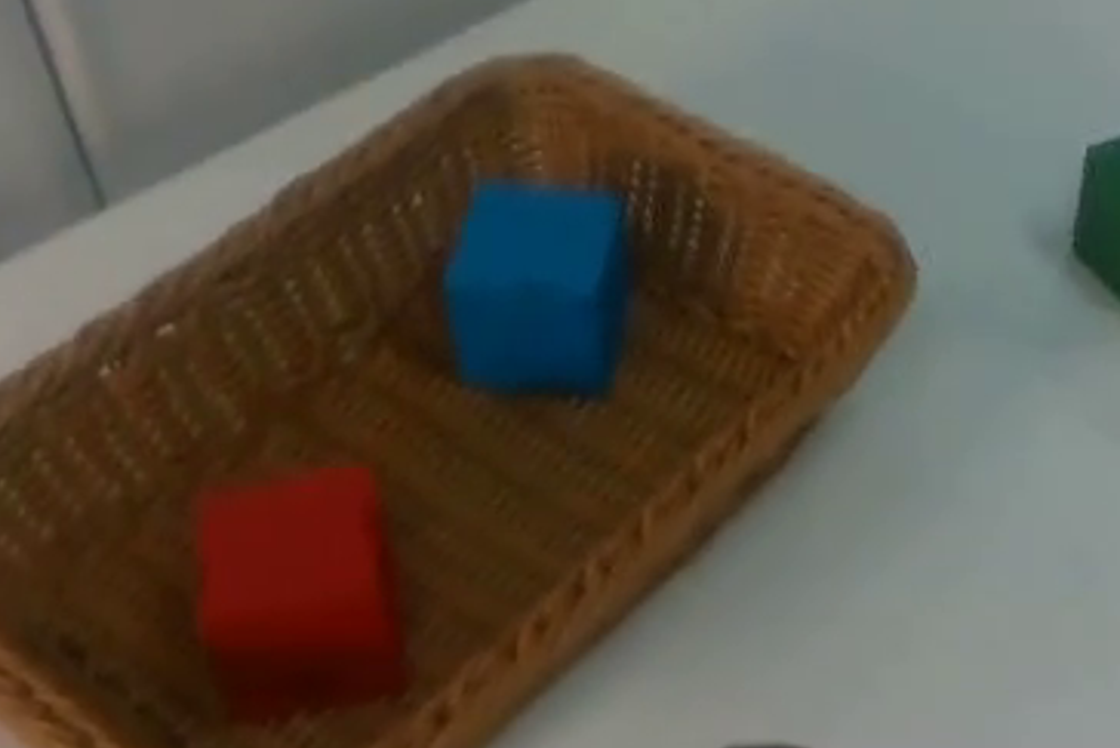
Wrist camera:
The distance of the red block @ (x=293, y=611) from the blue cube @ (x=533, y=281) is about 5 inches.
The camera sees the blue cube at a depth of 23 inches.
The width of the red block is 2 inches.
Looking through the camera, the basket is about 22 inches away.
The camera sees the red block at a depth of 20 inches.
